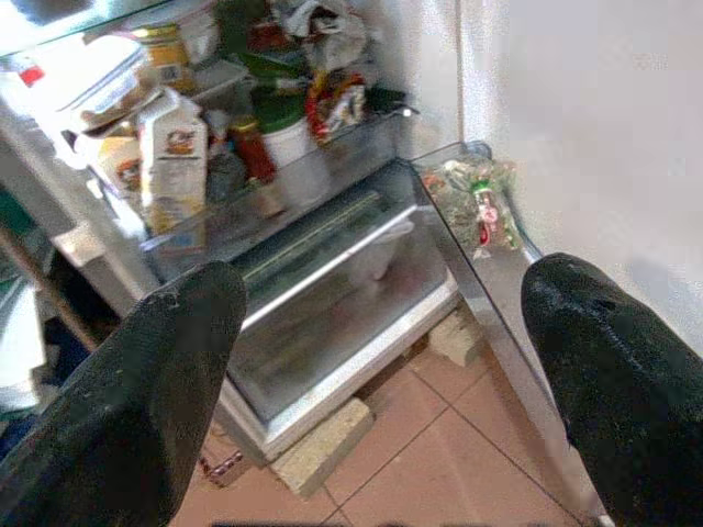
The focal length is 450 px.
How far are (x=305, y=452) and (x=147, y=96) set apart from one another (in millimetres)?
620

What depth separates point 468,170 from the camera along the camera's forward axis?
0.593 m

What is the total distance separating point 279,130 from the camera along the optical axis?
25.87 inches

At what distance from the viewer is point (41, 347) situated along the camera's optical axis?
55.5 cm

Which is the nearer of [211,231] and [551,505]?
[211,231]

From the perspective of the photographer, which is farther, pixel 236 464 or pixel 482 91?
pixel 236 464

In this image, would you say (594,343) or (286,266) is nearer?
(594,343)

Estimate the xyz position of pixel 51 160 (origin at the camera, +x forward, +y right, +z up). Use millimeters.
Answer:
(418, -283, 95)

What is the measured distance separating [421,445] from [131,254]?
59.9 cm

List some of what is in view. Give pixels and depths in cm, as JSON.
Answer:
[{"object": "carton", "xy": [177, 153], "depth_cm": 57.2}]

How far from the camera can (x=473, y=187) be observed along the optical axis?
596mm

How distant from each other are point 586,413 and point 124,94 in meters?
0.600

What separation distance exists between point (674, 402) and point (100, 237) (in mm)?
472

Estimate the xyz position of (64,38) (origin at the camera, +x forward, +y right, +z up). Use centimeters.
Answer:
(49.5, -32.0, 24.8)

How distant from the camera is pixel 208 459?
0.821 metres

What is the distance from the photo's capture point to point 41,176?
0.376 m

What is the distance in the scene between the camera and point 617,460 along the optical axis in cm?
6.7

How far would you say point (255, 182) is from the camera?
661 mm
